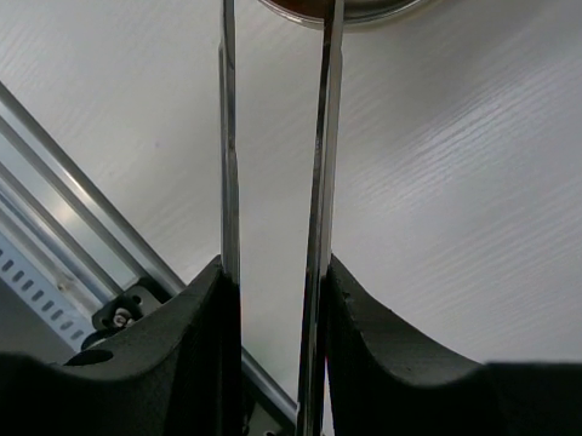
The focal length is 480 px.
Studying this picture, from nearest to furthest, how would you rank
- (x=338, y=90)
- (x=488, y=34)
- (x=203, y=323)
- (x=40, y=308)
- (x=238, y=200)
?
(x=203, y=323) → (x=488, y=34) → (x=338, y=90) → (x=238, y=200) → (x=40, y=308)

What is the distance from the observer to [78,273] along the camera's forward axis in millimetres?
344

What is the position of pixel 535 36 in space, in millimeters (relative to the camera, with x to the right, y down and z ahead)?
(104, -77, 199)

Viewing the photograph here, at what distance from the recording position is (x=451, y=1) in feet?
0.66

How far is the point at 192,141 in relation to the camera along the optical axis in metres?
0.27

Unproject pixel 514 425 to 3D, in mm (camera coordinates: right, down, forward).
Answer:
(15, 14, 32)

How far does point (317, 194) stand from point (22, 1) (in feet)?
0.65

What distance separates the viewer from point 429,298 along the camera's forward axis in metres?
0.27

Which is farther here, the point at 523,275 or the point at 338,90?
the point at 523,275

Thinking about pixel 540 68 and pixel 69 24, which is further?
pixel 69 24

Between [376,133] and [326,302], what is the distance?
15.0 centimetres

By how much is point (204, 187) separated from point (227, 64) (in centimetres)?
7.6

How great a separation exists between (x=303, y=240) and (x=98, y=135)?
0.458 ft

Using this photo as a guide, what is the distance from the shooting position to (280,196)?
0.27 metres

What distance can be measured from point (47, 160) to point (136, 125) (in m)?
0.08

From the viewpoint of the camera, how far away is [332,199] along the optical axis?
260 mm

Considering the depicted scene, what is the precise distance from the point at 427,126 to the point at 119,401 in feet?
0.71

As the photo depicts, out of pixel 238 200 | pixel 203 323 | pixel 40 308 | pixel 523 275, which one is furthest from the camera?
pixel 40 308

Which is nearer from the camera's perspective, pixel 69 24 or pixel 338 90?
pixel 338 90

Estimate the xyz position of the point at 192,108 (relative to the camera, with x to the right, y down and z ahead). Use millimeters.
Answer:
(-54, -60, 259)

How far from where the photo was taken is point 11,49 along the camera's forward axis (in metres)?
0.27

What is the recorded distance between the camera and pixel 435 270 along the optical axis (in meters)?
0.26

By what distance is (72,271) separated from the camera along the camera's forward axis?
34.5cm
